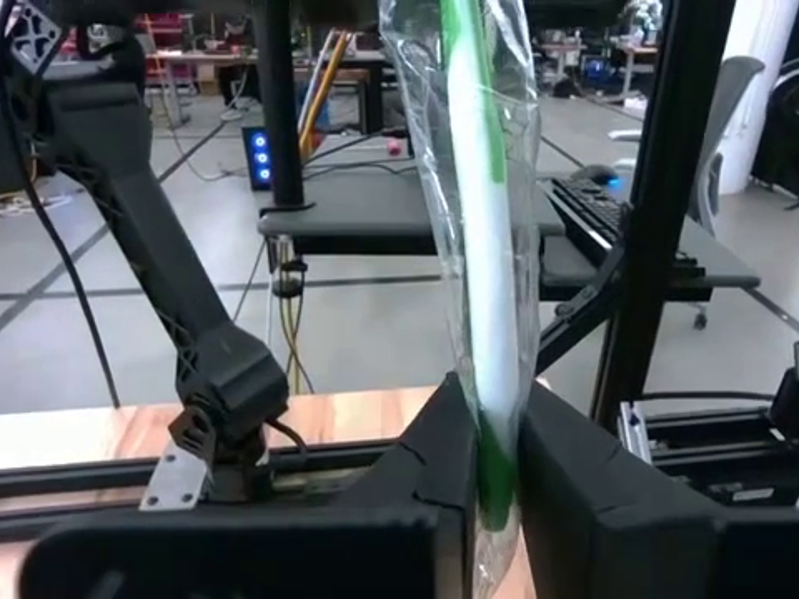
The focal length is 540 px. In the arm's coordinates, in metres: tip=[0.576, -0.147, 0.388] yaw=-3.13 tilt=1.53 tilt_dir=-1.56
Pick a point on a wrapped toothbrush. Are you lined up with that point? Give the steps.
Wrapped toothbrush: pixel (483, 200)
Where the gripper would land if it went straight down: (492, 398)
Gap right in the picture ≈ -0.005 m
Gap up in the picture ≈ -0.006 m (measured in the arm's xy plane; from this camera angle, the point appears above the landing spot)
Picture right, in the arm's axes = (cos(yaw), sin(yaw)) = (cos(-3.13), sin(-3.13)) = (-1.000, -0.012)
Picture up, in the arm's axes = (-sin(yaw), cos(yaw)) = (0.012, -1.000)
Move = gap right * picture right + gap up * picture up = -0.005 * (-1.000, -0.012) + (-0.006) * (0.012, -1.000) = (0.005, 0.006) m
Target = tip + move = (0.576, -0.147) + (0.005, 0.006) = (0.581, -0.141) m
Distance to move = sqrt(0.005^2 + 0.006^2) = 0.008 m
Lined up (within 0.02 m)? 0.008 < 0.02, so yes
